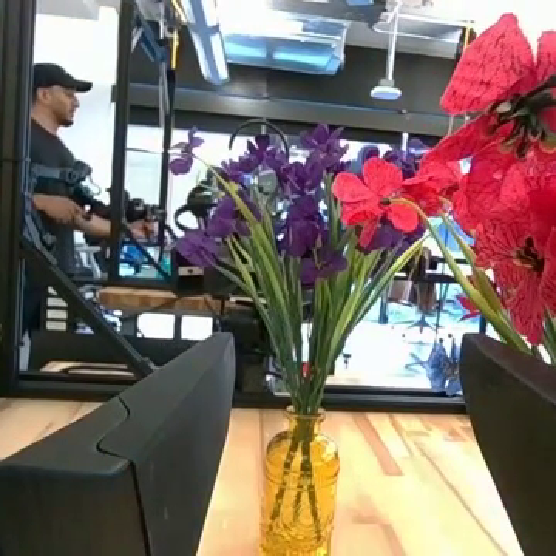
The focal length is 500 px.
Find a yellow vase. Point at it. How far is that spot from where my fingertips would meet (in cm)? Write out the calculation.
Where the fingertips would meet: pixel (360, 359), depth ≈ 10.9 cm
Yellow vase: pixel (303, 454), depth ≈ 41.1 cm
Ahead = object depth - fingertip depth = 41.1 - 10.9 = 30.2 cm
Right of the fingertips ≈ -1.7 cm
Down from the fingertips ≈ 13.0 cm
Distance = √(ahead² + right² + down²) = √(30.2² + (-1.7)² + 13.0²) = 32.9 cm
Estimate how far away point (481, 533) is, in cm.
47.2
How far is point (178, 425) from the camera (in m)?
0.07
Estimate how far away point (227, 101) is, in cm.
424.0
